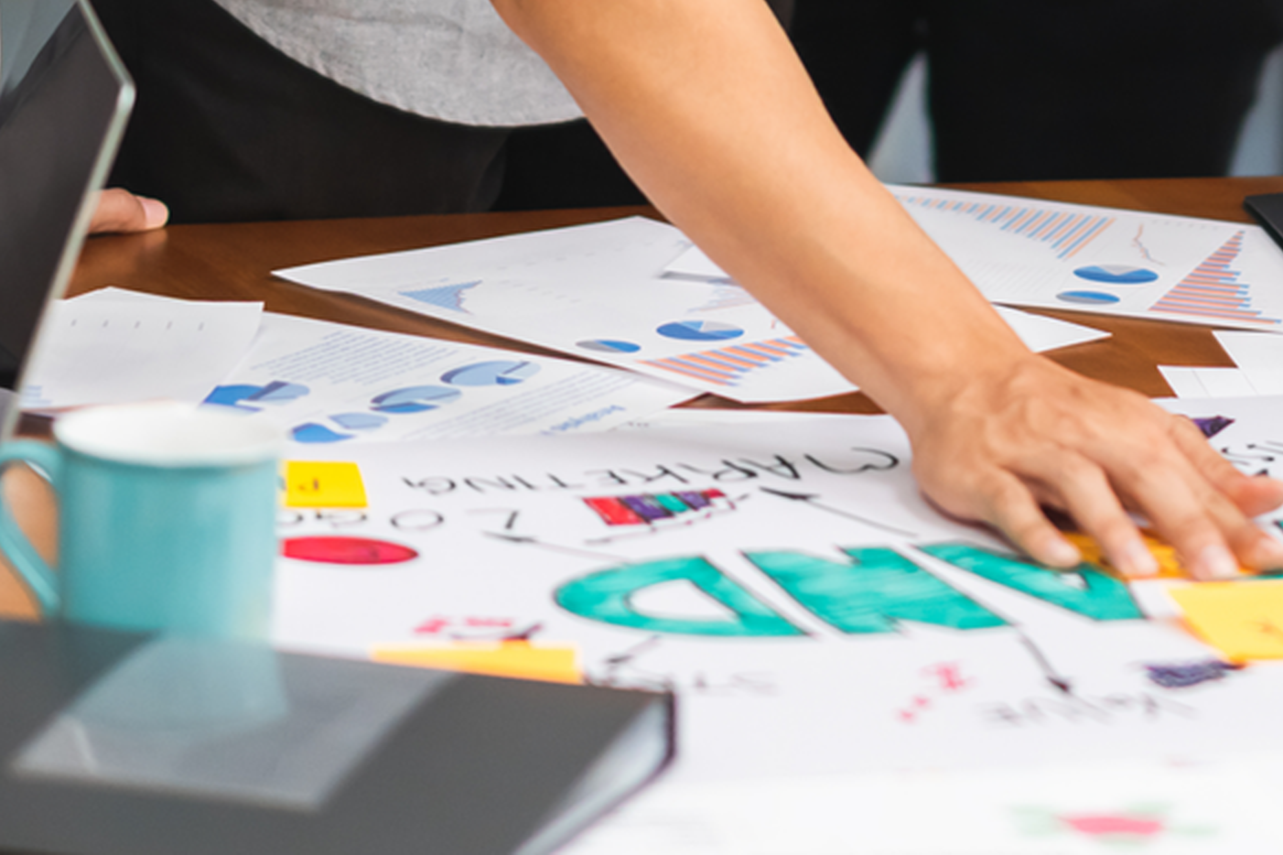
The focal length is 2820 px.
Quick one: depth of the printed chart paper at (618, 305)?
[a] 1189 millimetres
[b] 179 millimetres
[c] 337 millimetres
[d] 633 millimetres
a
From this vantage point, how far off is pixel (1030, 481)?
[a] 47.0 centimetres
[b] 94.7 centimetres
b
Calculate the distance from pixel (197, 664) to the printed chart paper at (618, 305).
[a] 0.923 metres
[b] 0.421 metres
b
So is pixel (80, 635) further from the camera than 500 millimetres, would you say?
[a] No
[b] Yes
b
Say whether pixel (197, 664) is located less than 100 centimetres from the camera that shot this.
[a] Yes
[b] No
a
